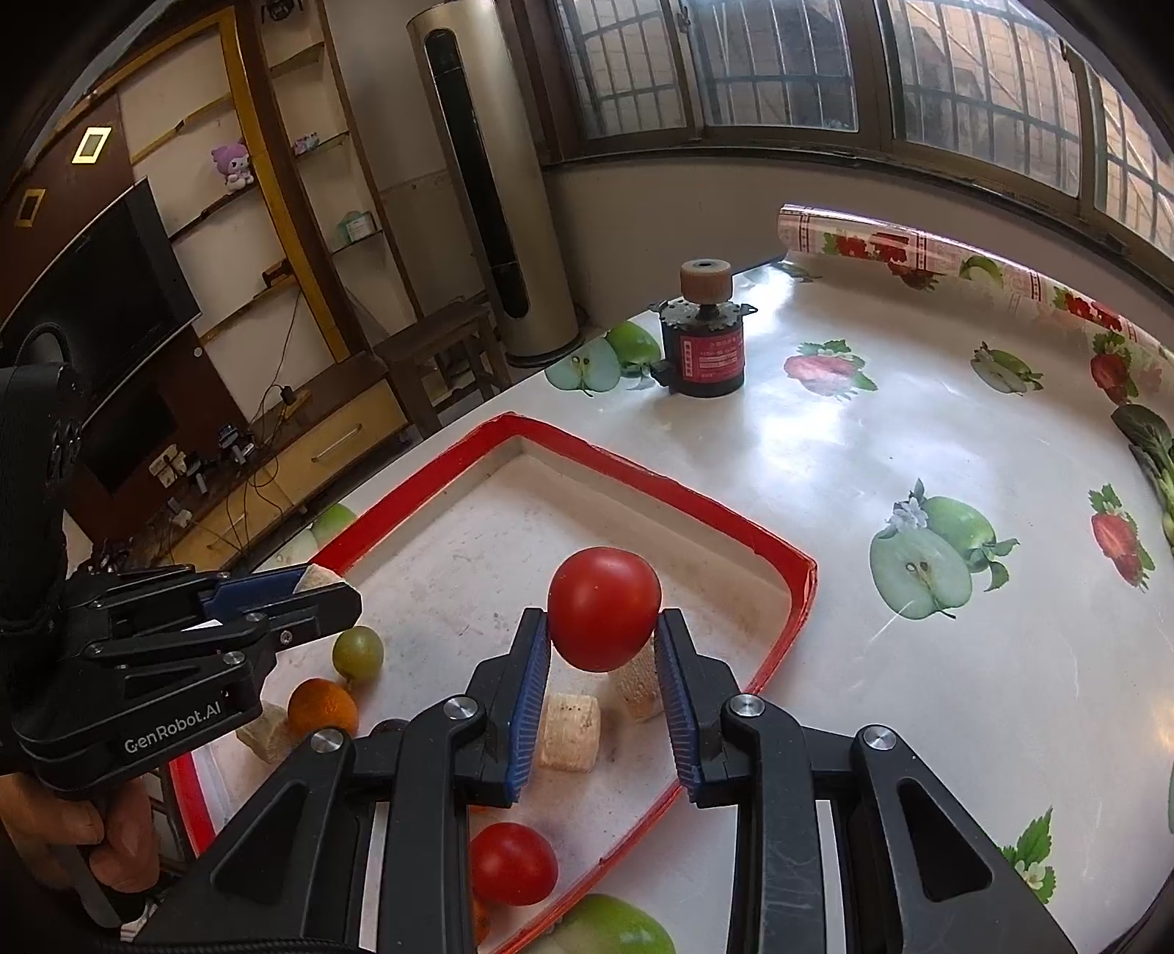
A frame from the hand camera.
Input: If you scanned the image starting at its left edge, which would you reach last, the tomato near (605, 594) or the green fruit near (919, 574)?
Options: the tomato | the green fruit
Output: the green fruit
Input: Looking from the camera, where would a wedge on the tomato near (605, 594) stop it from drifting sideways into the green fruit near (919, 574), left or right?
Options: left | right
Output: right
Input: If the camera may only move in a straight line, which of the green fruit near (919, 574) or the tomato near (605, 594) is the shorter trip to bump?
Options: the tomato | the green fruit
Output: the tomato
